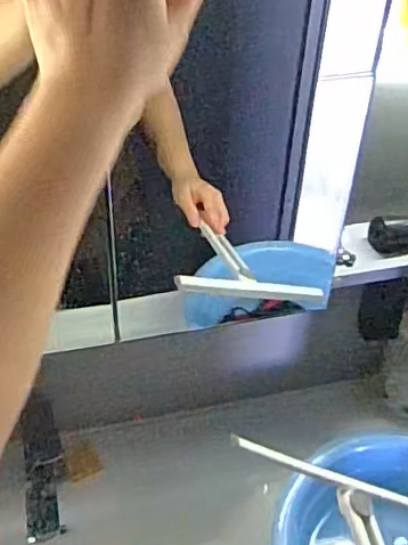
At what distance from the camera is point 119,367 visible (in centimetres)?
93.7

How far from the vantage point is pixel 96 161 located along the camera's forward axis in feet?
1.148

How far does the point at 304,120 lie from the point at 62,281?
2.605 ft

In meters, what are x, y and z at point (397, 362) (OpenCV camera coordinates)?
(0.265, 0.121, 0.899)

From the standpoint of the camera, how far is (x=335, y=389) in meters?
0.929

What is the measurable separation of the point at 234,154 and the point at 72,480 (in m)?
0.589

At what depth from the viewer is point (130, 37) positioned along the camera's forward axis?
13.62 inches

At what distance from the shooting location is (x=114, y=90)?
346 millimetres

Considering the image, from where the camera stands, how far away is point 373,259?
730 mm

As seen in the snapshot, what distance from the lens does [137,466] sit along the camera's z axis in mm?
933

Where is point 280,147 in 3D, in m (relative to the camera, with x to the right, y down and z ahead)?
(0.131, -0.218, 1.091)

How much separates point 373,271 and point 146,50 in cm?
44.9

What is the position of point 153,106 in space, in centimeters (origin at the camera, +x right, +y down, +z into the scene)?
(-9.4, -30.4, 113.0)

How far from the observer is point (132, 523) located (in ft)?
3.013

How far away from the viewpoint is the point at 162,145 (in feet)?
3.714

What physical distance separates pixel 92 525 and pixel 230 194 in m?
0.583

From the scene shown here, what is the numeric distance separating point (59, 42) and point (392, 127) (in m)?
0.666

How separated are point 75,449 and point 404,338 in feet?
1.603
